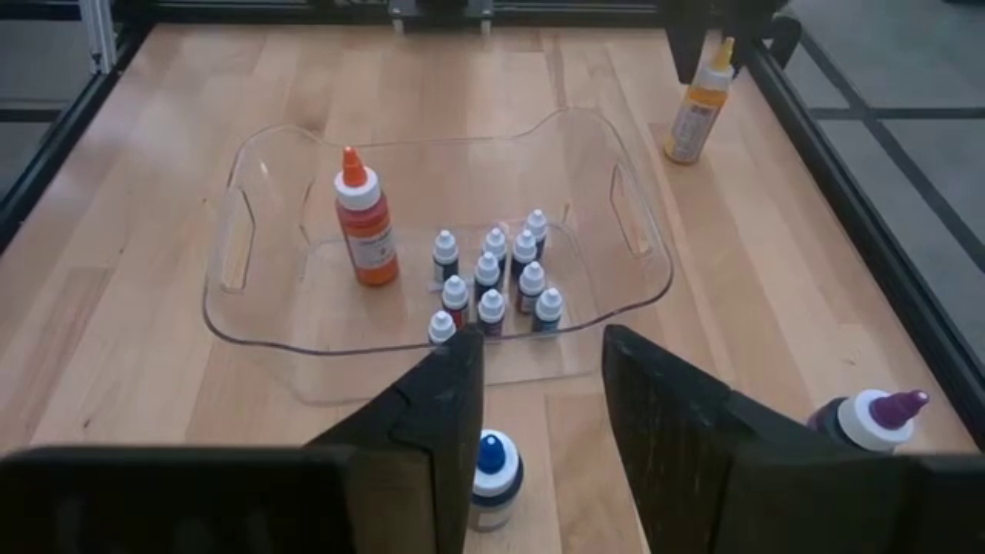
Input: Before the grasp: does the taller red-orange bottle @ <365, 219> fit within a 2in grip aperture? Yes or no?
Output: Yes
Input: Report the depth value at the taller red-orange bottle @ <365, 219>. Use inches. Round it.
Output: 13in
